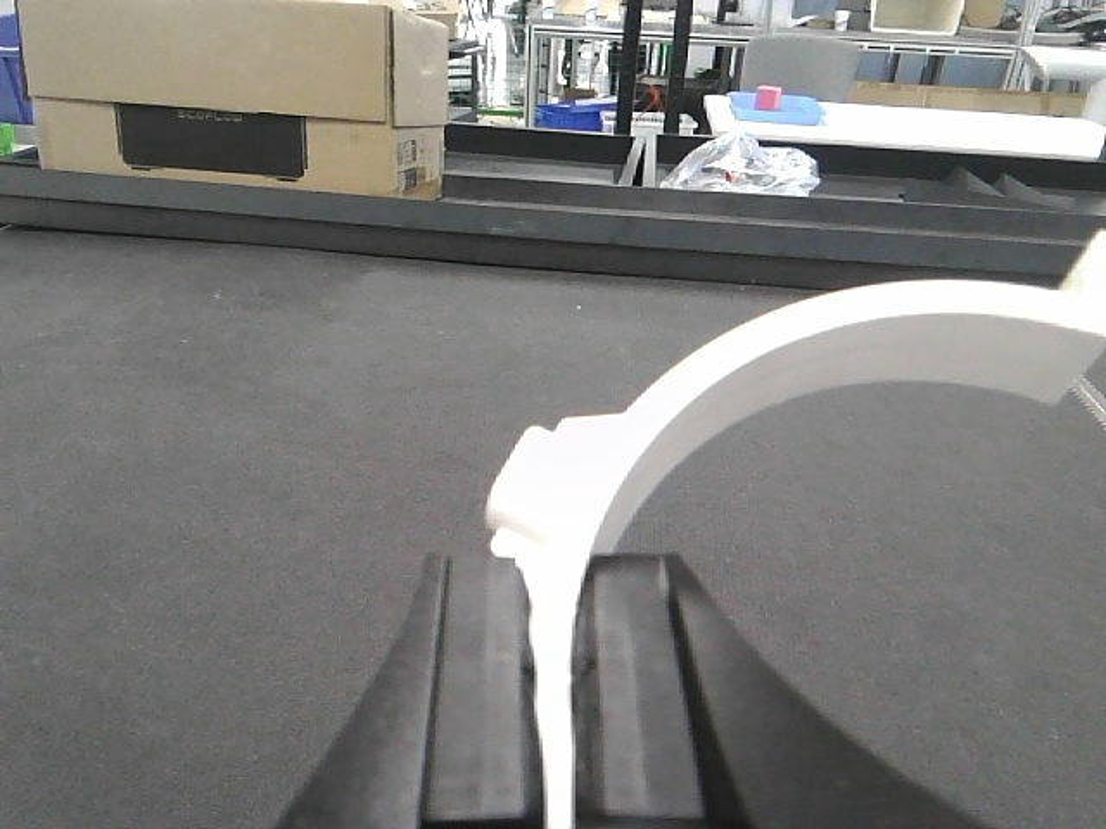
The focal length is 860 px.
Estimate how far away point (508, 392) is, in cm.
78.0
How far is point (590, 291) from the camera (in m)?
1.00
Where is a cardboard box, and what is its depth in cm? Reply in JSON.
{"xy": [266, 94], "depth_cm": 103.7}
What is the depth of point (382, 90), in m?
1.02
